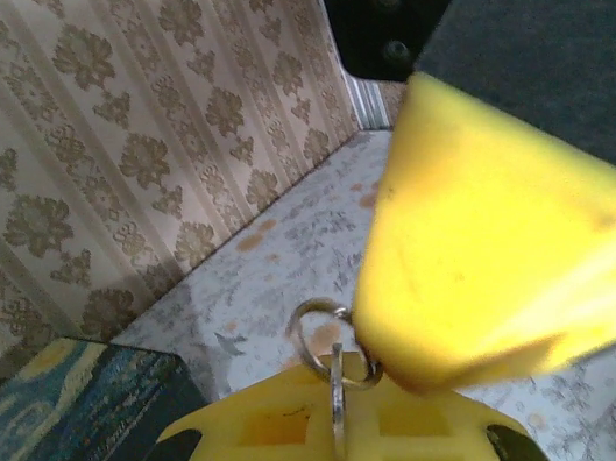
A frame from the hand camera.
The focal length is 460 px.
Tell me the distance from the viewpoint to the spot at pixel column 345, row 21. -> In this image, the depth of the spot at pixel column 345, row 21 is roughly 13.3 cm.
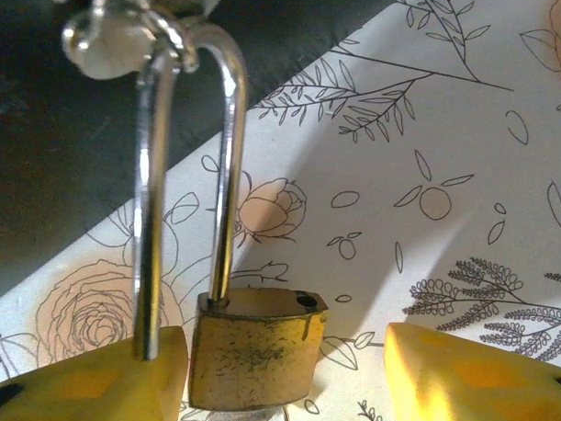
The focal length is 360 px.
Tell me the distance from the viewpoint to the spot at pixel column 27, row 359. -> In this image, the depth of the spot at pixel column 27, row 359 is roughly 9.8 cm.
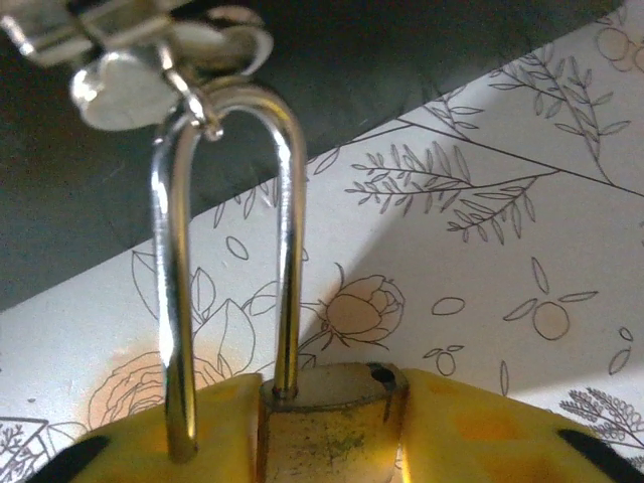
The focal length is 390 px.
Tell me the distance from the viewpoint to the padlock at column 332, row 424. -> In this image, the depth of the padlock at column 332, row 424 is roughly 7.7 cm.
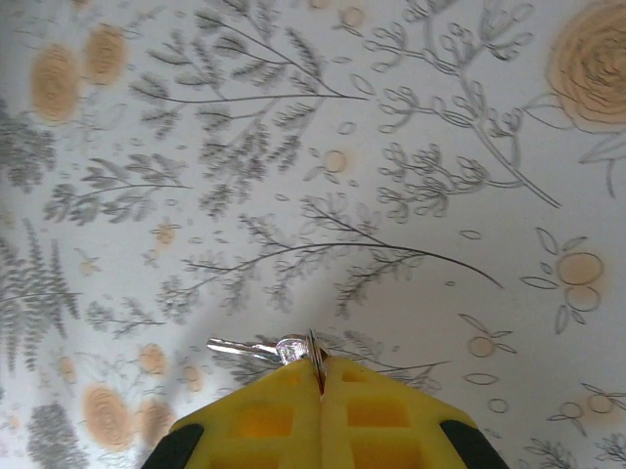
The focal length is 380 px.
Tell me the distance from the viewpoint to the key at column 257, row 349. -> In this image, the depth of the key at column 257, row 349 is roughly 17.8 cm.
